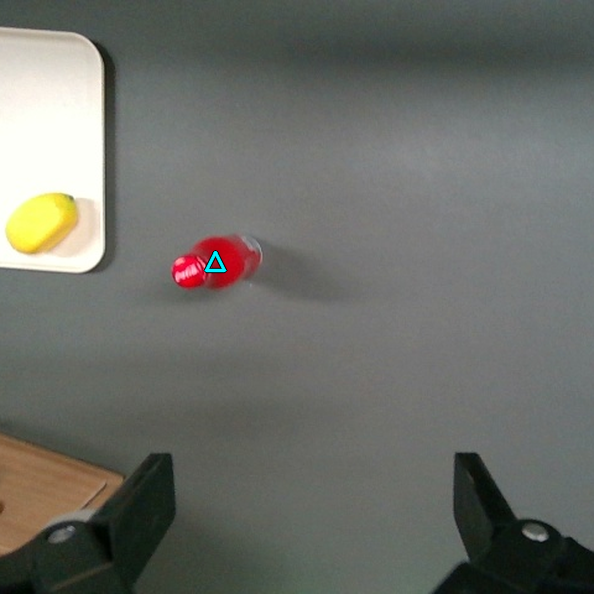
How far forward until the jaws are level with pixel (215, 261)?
about 27.4 cm
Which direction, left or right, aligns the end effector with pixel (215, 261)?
left
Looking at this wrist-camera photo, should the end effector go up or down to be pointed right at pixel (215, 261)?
up
